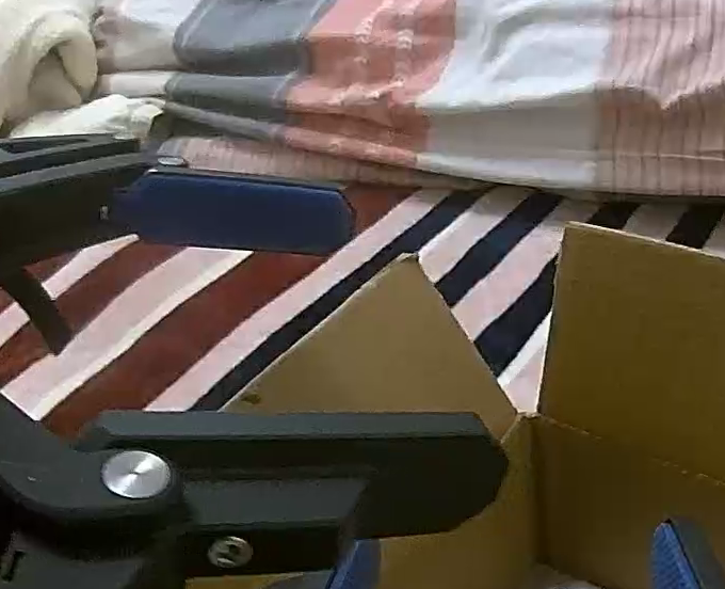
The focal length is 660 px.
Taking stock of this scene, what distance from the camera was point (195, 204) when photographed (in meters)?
0.151

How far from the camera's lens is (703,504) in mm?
182

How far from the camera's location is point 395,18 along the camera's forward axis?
2.016ft

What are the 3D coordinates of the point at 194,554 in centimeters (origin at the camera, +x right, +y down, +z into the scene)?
(-2.0, 2.9, 7.0)

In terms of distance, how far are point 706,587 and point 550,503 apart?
0.510 feet

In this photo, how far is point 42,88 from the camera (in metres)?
0.795

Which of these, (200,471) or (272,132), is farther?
(272,132)

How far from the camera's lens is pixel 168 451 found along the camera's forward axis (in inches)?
3.02

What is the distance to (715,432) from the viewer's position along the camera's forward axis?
0.174 m

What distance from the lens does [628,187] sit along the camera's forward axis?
486 mm

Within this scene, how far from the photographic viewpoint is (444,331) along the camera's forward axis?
0.680ft

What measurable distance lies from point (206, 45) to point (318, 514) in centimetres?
73.6

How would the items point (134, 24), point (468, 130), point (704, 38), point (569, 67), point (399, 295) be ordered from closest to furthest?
point (399, 295) < point (704, 38) < point (569, 67) < point (468, 130) < point (134, 24)

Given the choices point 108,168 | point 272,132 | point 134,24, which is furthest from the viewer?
point 134,24

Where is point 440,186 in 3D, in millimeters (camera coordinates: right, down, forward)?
(72, -103, 616)

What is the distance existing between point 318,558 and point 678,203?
1.791 ft

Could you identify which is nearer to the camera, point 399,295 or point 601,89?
point 399,295

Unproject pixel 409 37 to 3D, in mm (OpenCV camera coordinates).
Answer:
(37, -249, 604)

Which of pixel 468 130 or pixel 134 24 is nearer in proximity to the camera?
pixel 468 130

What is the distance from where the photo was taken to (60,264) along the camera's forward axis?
65.3cm

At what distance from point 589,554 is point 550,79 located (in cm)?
39.7

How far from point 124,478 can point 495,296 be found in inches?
16.36

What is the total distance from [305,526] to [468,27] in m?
0.580
